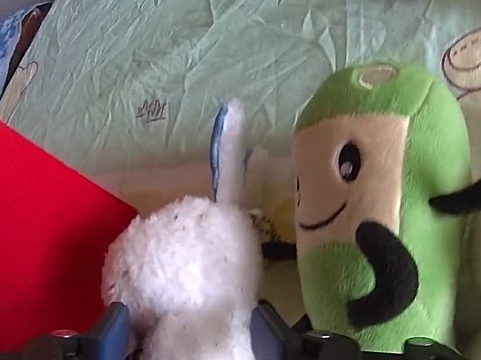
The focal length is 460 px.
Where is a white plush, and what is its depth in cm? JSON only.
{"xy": [183, 266], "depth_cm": 15.1}
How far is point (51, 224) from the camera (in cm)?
24.4
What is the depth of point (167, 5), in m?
0.391
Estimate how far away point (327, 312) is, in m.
0.148
